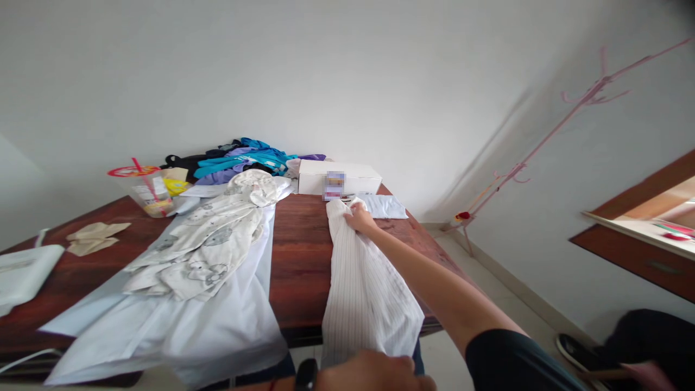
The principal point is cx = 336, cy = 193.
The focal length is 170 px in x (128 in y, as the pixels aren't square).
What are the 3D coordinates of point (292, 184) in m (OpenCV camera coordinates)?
(-0.200, -0.053, 0.761)

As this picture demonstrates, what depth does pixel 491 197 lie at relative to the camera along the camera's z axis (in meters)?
1.191

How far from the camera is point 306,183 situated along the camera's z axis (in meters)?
0.665

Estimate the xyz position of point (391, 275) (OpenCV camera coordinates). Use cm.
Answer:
(12.5, 24.6, 38.2)

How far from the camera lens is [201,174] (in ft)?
2.195

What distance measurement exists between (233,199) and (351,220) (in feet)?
1.280

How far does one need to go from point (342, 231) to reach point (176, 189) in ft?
1.984

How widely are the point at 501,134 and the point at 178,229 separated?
1751 mm

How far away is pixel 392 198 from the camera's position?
2.192 feet

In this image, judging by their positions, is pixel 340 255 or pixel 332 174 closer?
pixel 340 255

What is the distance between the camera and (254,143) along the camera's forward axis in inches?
36.82

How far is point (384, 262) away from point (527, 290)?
161.3 cm

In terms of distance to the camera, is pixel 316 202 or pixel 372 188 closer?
pixel 316 202

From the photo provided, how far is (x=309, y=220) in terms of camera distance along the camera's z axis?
1.799 ft

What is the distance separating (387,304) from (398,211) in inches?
15.05

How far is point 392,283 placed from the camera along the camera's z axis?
36.3 cm

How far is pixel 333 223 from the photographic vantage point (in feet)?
1.683

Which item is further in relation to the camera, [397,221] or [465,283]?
[397,221]

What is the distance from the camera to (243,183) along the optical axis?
625 millimetres

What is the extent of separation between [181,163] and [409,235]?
96.4 centimetres

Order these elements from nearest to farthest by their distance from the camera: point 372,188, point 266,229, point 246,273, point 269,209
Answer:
point 246,273
point 266,229
point 269,209
point 372,188

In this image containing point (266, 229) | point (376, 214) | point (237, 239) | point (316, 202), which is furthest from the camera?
point (316, 202)

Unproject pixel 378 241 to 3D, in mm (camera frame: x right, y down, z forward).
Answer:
(97, 148, 390)
